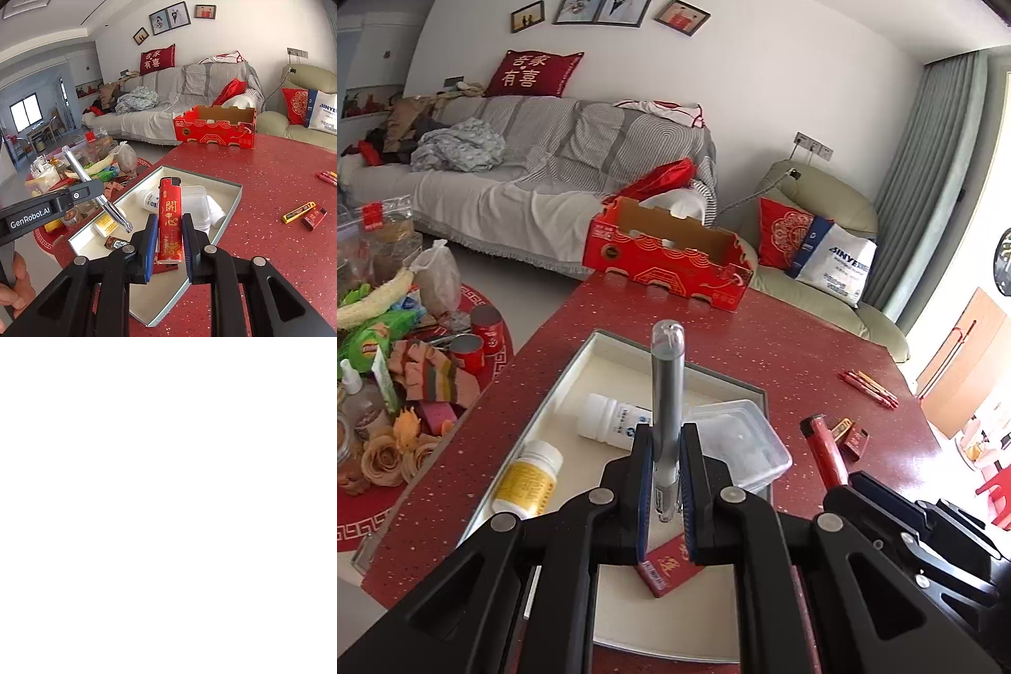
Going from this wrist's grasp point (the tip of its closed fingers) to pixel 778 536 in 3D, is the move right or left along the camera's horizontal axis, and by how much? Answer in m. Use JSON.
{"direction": "right", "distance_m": 0.028}

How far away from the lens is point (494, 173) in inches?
52.69

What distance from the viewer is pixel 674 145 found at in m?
1.502

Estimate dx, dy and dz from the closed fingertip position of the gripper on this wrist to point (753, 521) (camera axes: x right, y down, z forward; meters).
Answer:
(0.023, 0.001, -0.064)

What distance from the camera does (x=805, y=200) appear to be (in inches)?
58.95

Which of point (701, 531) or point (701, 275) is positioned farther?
point (701, 275)

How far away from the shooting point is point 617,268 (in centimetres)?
54.2

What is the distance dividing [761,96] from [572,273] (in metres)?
1.582

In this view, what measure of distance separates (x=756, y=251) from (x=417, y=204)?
175.3 centimetres

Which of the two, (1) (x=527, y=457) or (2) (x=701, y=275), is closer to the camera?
(1) (x=527, y=457)

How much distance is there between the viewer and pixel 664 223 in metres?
0.705

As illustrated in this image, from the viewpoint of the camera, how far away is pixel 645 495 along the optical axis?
8.1 cm

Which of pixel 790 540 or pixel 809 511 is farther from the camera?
pixel 809 511

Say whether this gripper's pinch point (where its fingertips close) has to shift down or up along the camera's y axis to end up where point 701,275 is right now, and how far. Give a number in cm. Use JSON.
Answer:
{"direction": "up", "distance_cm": 14.8}

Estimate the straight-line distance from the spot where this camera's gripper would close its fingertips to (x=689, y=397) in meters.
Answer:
0.229

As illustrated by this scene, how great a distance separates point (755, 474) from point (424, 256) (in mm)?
705

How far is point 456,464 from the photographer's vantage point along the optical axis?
0.648 ft

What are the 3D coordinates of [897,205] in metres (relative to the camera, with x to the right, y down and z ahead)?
(1.314, -0.793, 1.415)

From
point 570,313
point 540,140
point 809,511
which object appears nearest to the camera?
point 809,511

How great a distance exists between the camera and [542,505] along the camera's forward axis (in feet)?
0.580

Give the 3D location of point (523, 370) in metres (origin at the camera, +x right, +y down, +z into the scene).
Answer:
(-0.158, 0.033, 0.308)

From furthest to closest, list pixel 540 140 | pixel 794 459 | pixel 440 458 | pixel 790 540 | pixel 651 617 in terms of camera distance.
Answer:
pixel 540 140 > pixel 794 459 > pixel 440 458 > pixel 651 617 > pixel 790 540

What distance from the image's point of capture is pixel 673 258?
20.62 inches

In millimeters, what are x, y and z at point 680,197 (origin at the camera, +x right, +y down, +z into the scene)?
(28, -508, 1085)

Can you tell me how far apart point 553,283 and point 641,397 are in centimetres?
118.3

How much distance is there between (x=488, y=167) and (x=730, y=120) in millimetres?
1436

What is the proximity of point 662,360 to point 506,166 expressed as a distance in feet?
6.465
